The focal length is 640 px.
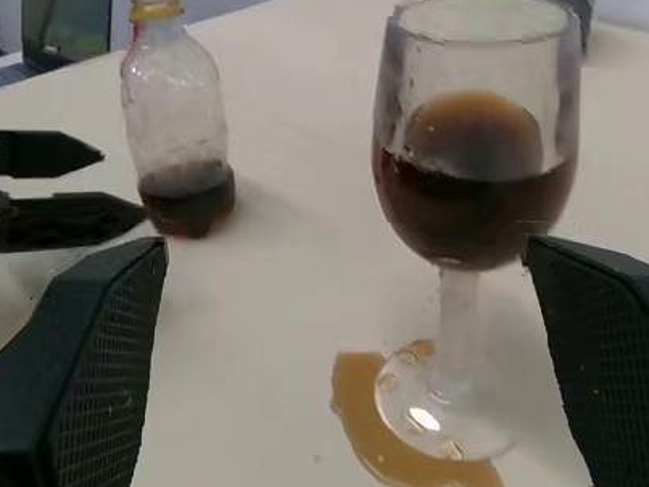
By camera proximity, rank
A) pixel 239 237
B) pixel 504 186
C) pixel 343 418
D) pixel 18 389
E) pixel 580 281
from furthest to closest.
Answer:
pixel 239 237 → pixel 343 418 → pixel 504 186 → pixel 580 281 → pixel 18 389

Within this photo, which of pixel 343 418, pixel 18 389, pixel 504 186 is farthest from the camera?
pixel 343 418

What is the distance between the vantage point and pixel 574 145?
0.654 feet

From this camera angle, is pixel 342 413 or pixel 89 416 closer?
pixel 89 416

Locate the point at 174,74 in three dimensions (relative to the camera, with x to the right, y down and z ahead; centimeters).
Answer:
(-8.0, -9.0, 33.2)

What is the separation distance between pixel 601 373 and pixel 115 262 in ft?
0.210

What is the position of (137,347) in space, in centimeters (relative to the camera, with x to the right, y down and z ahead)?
(-2.5, 1.4, 8.5)

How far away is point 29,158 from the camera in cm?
32.5

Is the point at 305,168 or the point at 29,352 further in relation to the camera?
the point at 305,168

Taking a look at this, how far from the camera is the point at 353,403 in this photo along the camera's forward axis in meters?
0.269

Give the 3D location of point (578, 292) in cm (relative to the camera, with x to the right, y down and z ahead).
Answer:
(3.4, 0.6, 8.9)

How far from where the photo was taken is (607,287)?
8.1 cm

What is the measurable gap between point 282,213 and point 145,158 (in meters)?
0.087

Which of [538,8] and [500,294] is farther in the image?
[500,294]

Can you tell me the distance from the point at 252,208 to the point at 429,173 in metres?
0.214

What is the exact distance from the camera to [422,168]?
19.2 cm

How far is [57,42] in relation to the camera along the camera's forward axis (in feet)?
3.099

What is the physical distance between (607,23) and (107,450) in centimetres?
69.3

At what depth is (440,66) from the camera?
17.9 cm

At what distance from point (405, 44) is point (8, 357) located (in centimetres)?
15.0

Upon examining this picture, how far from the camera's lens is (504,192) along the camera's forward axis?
187 mm

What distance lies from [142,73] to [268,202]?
111mm

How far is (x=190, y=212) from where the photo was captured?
36.6cm
